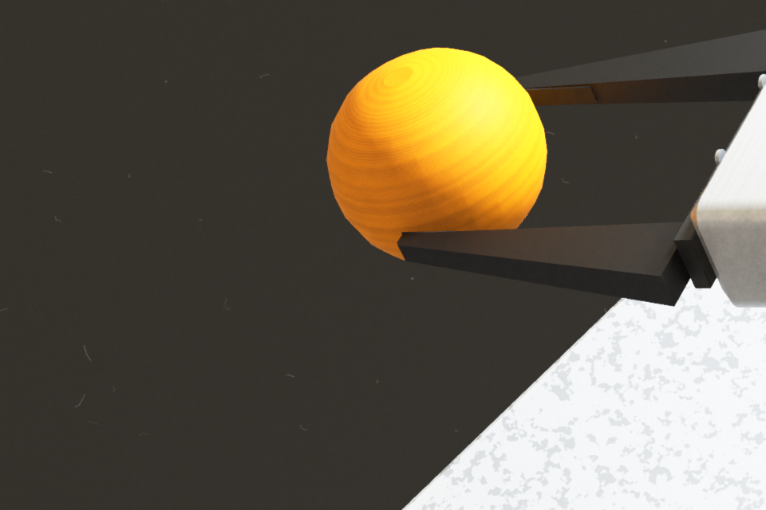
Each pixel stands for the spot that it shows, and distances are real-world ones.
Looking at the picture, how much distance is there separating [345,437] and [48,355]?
247mm

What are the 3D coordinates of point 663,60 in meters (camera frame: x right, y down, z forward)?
(0.085, -0.059, 1.001)

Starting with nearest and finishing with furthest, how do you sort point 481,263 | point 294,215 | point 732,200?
point 732,200
point 481,263
point 294,215

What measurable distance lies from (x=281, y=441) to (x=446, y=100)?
1.475 metres

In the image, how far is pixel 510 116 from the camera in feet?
3.234

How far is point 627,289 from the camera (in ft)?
3.039

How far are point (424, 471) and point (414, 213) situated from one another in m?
1.438

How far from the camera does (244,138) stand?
2586mm

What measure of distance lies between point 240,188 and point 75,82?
0.586 ft

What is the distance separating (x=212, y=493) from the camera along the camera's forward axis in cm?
242.7

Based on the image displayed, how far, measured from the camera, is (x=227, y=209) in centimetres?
255.4

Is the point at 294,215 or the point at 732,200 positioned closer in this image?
the point at 732,200

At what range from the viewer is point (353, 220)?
100.0 centimetres

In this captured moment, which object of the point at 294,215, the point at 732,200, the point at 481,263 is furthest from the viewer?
the point at 294,215

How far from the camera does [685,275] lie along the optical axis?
92.4 centimetres

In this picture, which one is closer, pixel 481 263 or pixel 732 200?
pixel 732 200

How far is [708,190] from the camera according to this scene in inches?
35.88

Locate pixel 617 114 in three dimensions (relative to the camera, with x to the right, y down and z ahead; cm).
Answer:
(18.2, -10.9, 254.3)

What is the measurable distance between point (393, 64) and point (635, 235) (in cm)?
11.0

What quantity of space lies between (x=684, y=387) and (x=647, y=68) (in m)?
0.393

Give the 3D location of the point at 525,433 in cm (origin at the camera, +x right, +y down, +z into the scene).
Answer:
(6.0, 7.5, 137.5)

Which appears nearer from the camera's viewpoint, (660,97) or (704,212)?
(704,212)

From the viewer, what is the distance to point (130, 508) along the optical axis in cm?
243.1
